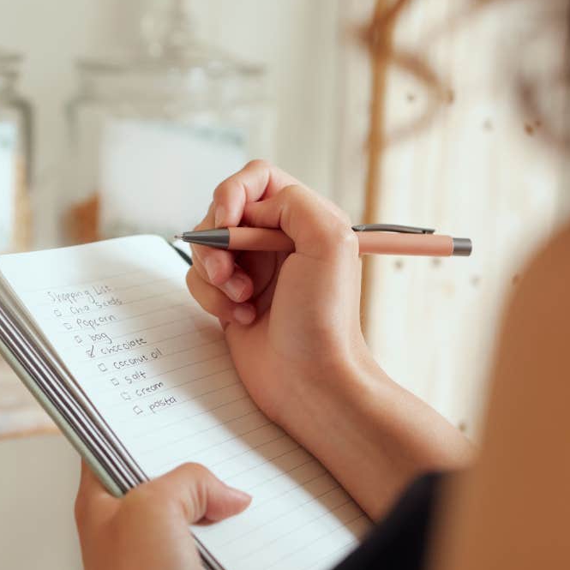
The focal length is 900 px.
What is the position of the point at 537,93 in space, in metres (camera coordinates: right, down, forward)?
(0.08, -0.06, 0.28)

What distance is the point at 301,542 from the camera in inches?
18.5

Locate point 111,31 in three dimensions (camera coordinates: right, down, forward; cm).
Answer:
(-20, -29, 101)

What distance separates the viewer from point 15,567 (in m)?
1.15

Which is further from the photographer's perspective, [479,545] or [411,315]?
[411,315]

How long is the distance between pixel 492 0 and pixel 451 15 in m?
0.05

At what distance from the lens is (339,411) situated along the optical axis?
0.54 meters

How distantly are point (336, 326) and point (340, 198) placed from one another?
18.9 inches

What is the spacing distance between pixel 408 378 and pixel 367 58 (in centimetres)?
37

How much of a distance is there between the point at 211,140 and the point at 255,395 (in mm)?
419

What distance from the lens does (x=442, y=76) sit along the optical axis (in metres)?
1.00

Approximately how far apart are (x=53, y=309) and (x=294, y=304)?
5.7 inches

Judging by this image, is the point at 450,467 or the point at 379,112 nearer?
the point at 450,467

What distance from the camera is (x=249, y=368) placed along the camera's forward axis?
0.57m

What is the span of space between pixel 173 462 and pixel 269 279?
17 cm

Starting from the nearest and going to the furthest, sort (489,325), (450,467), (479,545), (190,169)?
(479,545), (450,467), (190,169), (489,325)

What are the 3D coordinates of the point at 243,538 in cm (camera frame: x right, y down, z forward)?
(-2, 13, 46)

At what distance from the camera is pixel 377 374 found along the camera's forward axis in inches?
22.2

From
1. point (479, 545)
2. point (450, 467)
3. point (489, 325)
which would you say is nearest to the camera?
point (479, 545)

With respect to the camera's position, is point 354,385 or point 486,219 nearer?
point 354,385

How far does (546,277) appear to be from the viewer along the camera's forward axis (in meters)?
0.26

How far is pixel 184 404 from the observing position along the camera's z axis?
525mm

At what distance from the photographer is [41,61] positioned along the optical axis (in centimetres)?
99
